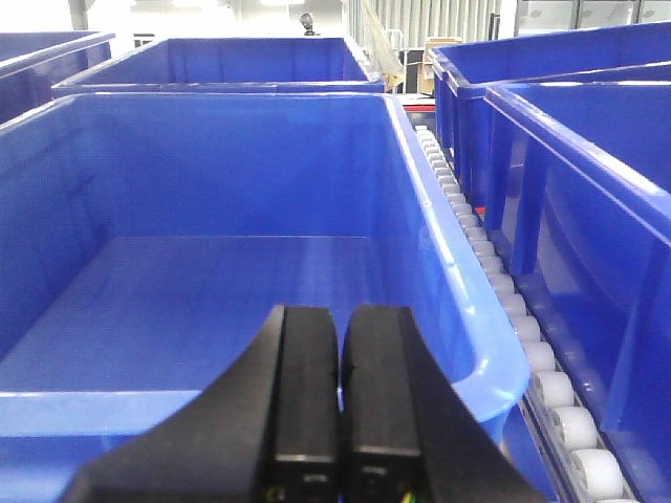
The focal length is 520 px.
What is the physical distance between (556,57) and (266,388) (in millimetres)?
1010

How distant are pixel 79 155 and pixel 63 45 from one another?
0.370 m

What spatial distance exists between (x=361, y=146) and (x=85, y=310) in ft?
0.988

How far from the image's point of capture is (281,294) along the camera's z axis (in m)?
0.482

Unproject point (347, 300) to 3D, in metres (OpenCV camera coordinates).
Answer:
(0.022, 0.065, 0.473)

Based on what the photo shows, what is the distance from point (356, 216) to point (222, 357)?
229mm

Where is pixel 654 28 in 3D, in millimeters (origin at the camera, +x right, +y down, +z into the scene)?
(567, -342, 897)

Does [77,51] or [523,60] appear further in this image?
[523,60]

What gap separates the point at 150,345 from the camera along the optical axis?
42.0 centimetres

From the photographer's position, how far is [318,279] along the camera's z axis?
0.506m

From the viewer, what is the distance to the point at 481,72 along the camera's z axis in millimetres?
945

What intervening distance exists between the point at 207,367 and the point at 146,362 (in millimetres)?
48

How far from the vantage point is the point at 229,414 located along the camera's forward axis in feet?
0.254

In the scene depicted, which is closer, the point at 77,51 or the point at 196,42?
the point at 77,51

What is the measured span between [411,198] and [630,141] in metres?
0.391

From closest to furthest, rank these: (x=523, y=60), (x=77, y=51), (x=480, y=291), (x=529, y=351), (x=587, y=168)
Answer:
(x=480, y=291) → (x=587, y=168) → (x=529, y=351) → (x=77, y=51) → (x=523, y=60)

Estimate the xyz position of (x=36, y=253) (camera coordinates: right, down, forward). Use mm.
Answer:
(-241, 21, 443)

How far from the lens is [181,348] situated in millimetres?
416

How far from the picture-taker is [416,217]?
29.5 cm

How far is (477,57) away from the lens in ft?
3.070

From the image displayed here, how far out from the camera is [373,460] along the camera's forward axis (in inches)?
3.00

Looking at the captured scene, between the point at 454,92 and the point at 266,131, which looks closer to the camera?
the point at 266,131

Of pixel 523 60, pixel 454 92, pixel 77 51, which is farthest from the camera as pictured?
pixel 523 60
